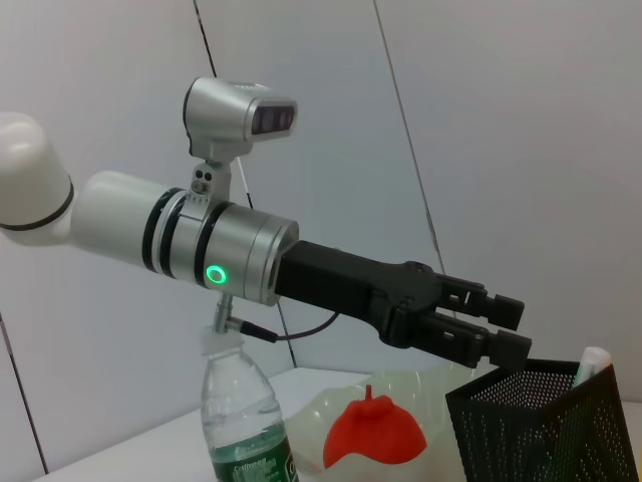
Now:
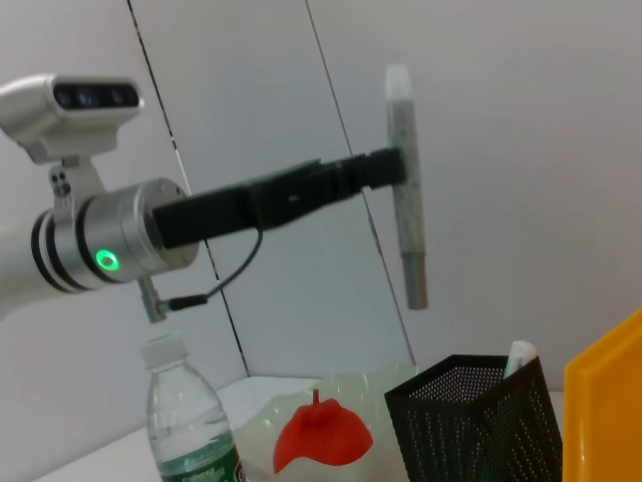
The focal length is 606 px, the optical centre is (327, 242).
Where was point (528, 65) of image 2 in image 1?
[606, 57]
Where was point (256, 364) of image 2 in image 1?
[304, 355]
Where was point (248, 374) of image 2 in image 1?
[295, 364]
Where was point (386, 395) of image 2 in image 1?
[447, 396]
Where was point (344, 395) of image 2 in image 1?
[396, 392]
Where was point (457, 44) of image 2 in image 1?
[530, 34]
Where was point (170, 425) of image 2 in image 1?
[224, 412]
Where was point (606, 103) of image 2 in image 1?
out of view
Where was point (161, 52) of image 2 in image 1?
[222, 41]
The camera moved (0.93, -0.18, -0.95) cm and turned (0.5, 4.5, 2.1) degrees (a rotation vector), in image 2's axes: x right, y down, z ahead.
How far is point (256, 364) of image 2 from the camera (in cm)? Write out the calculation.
In image 1: (304, 355)
Lens distortion: small
Without the rotation = (304, 355) rotated by (-0.5, -4.5, -2.1) degrees = (260, 363)
Shift in x = 260 - 256 = 4 px, too small to triangulate
Estimated depth: about 101.4 cm
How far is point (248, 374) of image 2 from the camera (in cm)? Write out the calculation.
In image 1: (295, 364)
Lens distortion: small
Without the rotation = (295, 364) rotated by (-0.5, -4.5, -2.1) degrees = (252, 372)
Shift in x = 252 - 248 = 4 px, too small to triangulate
Estimated depth: about 103.9 cm
